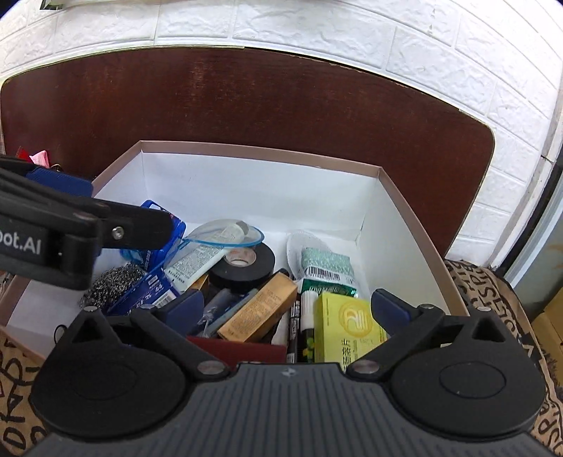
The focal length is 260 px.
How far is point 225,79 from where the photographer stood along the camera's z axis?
0.823 feet

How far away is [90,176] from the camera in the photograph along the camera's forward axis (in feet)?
1.005

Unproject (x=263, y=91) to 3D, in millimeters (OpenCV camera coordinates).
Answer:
(-28, -152, 260)

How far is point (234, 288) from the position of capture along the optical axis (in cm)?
25.1

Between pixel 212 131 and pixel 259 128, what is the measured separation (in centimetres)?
5.6

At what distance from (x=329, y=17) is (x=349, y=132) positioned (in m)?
0.151

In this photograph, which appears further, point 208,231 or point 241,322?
point 208,231

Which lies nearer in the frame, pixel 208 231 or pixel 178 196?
pixel 208 231

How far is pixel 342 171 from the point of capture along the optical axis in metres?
0.301

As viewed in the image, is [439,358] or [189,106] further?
[189,106]

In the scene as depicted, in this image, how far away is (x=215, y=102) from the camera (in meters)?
0.265

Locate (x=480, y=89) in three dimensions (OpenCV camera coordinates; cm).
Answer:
(28.9, -21.3, 27.5)

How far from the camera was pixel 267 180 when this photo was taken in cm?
30.8

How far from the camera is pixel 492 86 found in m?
0.269

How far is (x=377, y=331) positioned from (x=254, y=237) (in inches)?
6.55

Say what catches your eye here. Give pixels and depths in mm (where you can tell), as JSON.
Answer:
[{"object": "yellow box", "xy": [347, 323], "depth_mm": 210}, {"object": "steel scourer", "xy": [113, 281]}, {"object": "dark wooden headboard", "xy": [246, 105], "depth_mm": 269}, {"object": "green tissue pack", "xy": [327, 269], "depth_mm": 259}]

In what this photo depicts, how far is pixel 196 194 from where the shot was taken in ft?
1.030

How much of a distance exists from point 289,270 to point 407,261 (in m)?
0.132
